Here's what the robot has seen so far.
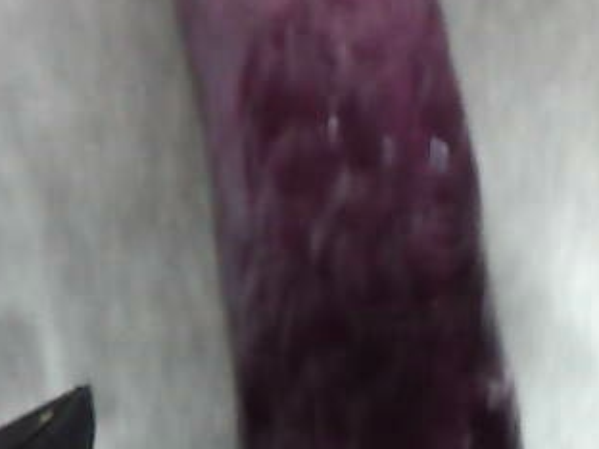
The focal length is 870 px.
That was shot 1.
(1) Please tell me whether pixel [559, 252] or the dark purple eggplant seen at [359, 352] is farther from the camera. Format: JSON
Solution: {"answer": "pixel [559, 252]"}
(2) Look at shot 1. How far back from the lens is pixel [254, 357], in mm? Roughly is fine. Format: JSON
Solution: {"answer_mm": 121}
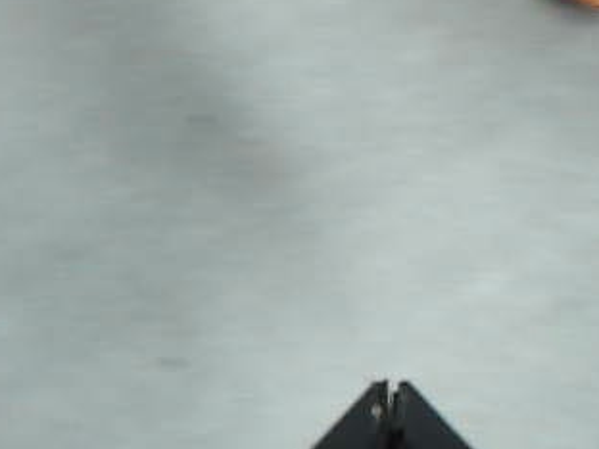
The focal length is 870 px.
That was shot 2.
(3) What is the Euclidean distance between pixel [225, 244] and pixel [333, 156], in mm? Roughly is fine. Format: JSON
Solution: {"answer_mm": 71}
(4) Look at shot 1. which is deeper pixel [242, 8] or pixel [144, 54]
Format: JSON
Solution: {"answer": "pixel [144, 54]"}
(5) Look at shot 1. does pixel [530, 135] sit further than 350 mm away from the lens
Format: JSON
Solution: {"answer": false}
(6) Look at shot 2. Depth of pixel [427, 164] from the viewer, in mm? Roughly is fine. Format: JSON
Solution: {"answer_mm": 444}
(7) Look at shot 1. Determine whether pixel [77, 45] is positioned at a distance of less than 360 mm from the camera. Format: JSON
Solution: {"answer": true}
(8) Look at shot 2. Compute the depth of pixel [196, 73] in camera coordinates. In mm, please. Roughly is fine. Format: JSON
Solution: {"answer_mm": 456}
